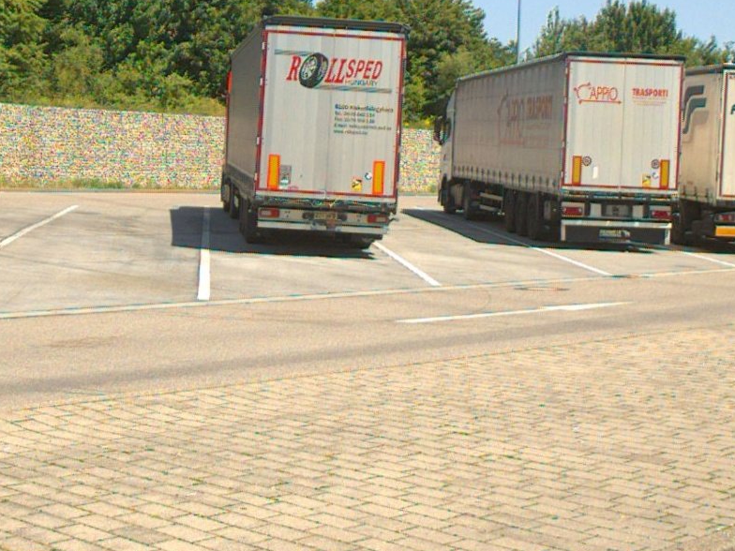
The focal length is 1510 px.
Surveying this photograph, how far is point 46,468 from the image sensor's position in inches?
280

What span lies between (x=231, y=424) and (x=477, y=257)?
2024 centimetres

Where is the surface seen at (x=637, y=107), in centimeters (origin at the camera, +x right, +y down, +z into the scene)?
(570, -342, 3257)

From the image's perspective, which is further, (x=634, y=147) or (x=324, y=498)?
(x=634, y=147)

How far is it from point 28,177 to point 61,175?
137 centimetres

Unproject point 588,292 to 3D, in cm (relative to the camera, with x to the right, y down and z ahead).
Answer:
(307, 22, 2152)

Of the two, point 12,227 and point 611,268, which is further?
point 12,227

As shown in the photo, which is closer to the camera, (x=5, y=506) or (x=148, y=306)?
(x=5, y=506)

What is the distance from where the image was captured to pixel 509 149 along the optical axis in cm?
3802

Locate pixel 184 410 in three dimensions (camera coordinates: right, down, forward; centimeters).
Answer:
(-107, 75, 880)

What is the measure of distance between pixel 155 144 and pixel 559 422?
4562 centimetres

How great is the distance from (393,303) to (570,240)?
658 inches

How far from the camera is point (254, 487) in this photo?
6.92m

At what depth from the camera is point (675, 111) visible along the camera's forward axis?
3265 cm

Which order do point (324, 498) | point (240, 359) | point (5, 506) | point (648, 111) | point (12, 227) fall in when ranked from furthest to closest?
point (648, 111) → point (12, 227) → point (240, 359) → point (324, 498) → point (5, 506)

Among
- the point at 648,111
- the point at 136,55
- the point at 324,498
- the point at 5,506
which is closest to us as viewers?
the point at 5,506

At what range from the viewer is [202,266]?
2339cm

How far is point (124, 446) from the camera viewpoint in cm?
764

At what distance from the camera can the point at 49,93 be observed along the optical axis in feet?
171

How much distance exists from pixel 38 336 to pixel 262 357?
2528 mm

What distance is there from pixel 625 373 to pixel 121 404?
4.22 m

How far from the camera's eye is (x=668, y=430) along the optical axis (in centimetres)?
899

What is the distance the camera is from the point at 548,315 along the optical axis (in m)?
17.3
